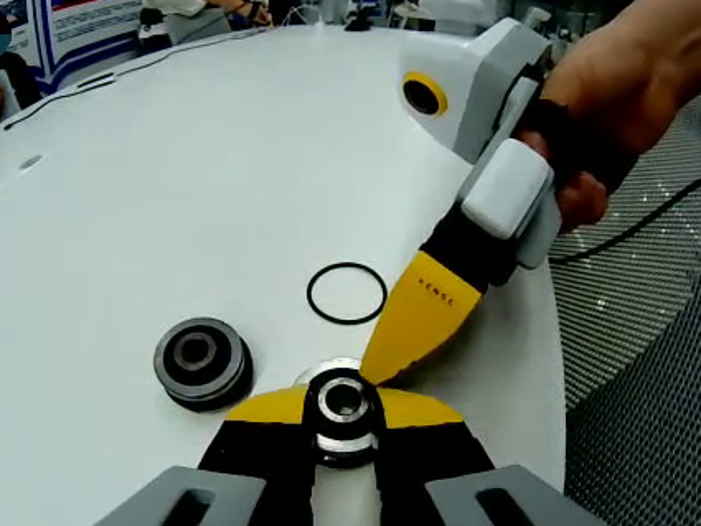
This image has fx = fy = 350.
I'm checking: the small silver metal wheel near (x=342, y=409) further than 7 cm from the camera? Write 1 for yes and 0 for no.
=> 1
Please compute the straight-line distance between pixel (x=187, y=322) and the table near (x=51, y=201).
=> Measured point to point, pixel (x=187, y=322) and the table near (x=51, y=201) are 25.8 cm apart.
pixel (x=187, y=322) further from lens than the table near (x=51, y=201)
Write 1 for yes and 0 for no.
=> 0
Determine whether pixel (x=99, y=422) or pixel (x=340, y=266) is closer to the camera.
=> Between pixel (x=340, y=266) and pixel (x=99, y=422), the nearer to the camera turns out to be pixel (x=99, y=422).
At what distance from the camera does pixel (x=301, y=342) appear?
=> Relative to the camera, pixel (x=301, y=342) sits at a depth of 16.9 cm.
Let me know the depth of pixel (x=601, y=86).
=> The estimated depth of pixel (x=601, y=86) from the camera is 11.7 cm.
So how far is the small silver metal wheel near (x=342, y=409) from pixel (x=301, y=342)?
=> From the small silver metal wheel near (x=342, y=409) to pixel (x=301, y=342) it is 5.0 cm.
